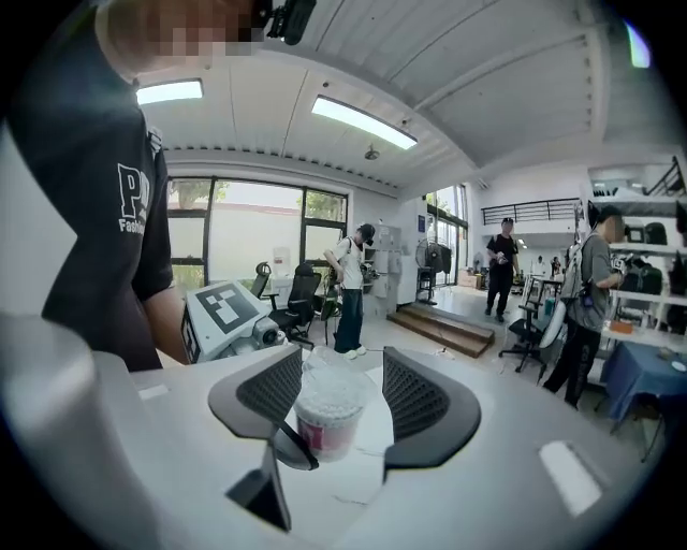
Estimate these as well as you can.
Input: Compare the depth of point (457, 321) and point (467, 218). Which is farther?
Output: Point (467, 218)
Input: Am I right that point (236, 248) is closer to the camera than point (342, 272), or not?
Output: No
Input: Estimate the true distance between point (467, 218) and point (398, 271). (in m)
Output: 3.54 metres
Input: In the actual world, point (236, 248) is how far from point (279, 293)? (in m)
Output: 1.15 metres
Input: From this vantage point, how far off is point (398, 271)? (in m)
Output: 3.08 metres
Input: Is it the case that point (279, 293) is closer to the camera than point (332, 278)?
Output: No
